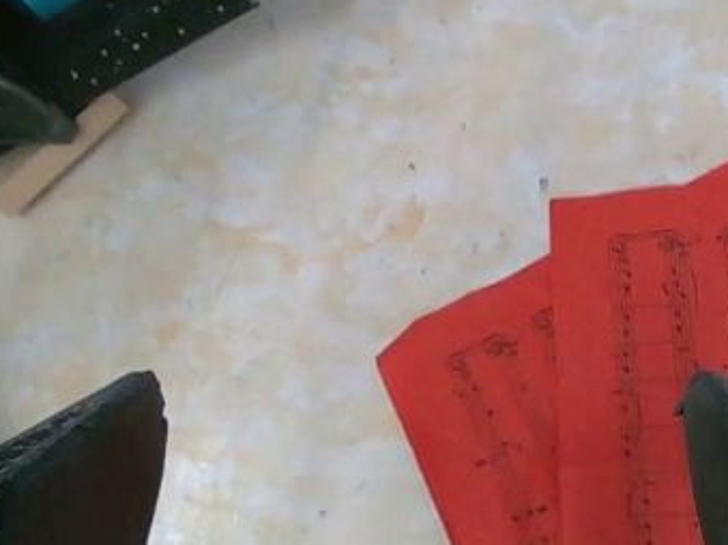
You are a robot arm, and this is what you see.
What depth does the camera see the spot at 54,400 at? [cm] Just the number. 41.2
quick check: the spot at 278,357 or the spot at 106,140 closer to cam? spot at 278,357
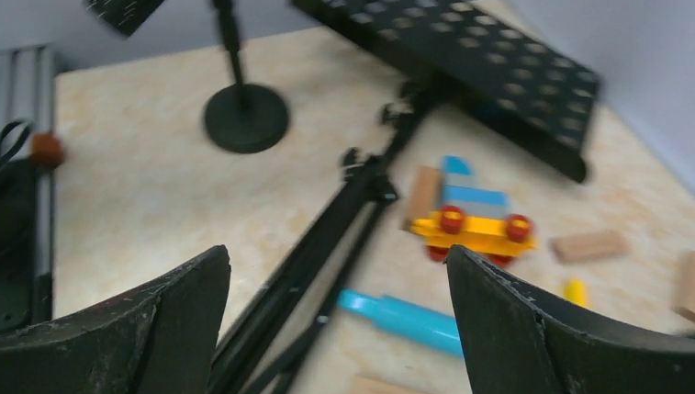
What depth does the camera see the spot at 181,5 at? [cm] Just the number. 57.3
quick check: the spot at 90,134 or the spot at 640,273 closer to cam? spot at 640,273
